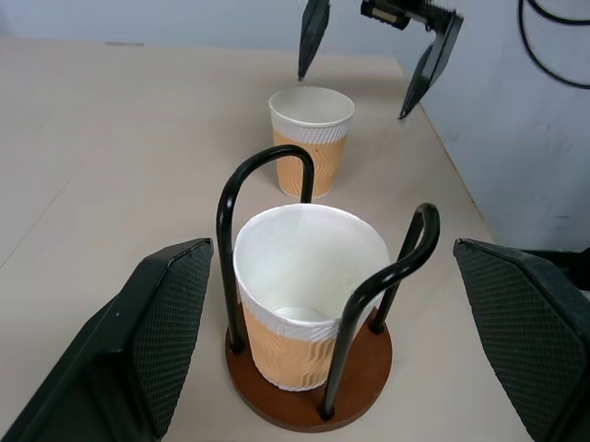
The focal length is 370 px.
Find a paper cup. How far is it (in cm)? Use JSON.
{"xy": [301, 255], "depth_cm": 21.7}
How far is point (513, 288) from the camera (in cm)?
7.7
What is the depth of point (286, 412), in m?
0.202
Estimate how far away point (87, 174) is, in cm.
34.8
